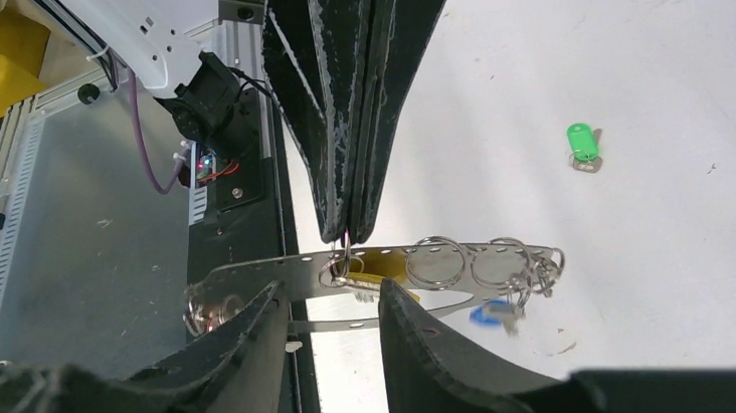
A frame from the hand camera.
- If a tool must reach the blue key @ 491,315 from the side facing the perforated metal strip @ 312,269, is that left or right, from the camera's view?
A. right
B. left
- B
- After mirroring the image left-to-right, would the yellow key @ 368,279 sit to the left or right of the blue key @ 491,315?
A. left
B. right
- B
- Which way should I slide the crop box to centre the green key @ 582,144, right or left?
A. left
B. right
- B
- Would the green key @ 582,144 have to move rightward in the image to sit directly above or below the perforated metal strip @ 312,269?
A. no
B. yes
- A
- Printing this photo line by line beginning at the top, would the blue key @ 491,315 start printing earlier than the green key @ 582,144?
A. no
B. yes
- A
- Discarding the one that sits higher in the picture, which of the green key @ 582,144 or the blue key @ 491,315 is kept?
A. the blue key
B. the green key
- A
